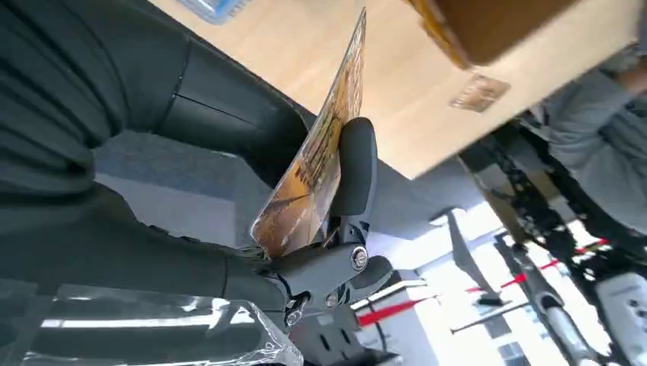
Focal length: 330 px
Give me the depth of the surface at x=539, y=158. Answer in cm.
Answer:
96.1
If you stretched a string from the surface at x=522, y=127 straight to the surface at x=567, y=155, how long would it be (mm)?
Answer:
221
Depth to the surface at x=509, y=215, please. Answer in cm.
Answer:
201.5
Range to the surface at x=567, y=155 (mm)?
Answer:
725
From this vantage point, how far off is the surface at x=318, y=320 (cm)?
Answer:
99.3
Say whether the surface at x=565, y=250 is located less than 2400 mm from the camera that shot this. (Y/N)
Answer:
Y.
